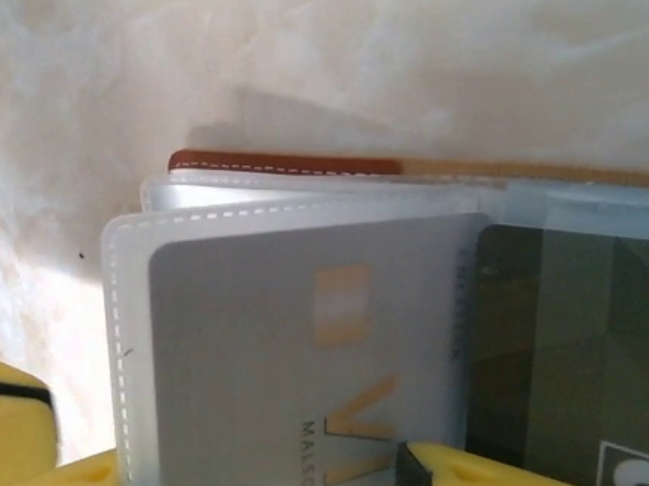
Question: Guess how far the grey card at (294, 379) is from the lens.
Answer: That's 8.0 cm.

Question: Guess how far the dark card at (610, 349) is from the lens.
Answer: That's 8.0 cm.

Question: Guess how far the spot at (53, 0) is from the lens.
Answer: That's 16.5 cm.

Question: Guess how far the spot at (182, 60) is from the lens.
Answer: That's 13.6 cm.

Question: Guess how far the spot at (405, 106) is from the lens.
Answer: That's 10.4 cm.

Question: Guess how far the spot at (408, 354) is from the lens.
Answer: That's 9.1 cm.

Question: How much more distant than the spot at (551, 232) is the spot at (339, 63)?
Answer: Approximately 2.8 cm.

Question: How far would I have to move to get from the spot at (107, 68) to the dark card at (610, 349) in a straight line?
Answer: It's about 13.5 cm.

